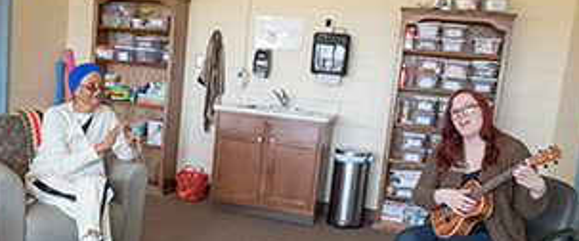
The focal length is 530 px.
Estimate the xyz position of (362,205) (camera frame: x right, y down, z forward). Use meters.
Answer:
(0.59, 0.68, 4.15)

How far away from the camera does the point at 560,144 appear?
383 cm

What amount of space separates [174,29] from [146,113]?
0.88 metres

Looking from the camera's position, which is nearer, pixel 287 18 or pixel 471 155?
pixel 471 155

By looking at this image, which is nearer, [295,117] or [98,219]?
[98,219]

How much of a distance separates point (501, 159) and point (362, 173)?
1938 mm

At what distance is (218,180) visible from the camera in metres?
4.31

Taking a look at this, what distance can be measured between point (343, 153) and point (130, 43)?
2.20m

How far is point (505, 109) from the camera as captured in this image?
414 centimetres

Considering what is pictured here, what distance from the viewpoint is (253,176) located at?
4233 mm

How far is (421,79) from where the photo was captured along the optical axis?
4141 mm

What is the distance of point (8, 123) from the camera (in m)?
3.00

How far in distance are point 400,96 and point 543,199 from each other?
92.2 inches

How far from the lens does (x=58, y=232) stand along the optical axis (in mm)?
2555

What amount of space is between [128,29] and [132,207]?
94.5 inches

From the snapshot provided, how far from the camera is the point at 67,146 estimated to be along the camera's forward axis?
277 cm

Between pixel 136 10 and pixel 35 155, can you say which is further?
pixel 136 10

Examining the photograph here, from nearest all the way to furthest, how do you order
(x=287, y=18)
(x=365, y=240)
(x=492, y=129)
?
1. (x=492, y=129)
2. (x=365, y=240)
3. (x=287, y=18)

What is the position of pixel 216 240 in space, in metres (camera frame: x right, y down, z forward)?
(-0.48, 0.82, 3.63)

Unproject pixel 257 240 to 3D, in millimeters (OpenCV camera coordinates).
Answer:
(-217, 835, 3685)

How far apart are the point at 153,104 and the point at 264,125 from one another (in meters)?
1.22

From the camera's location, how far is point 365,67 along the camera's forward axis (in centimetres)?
444

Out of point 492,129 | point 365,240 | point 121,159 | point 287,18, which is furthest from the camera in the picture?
point 287,18
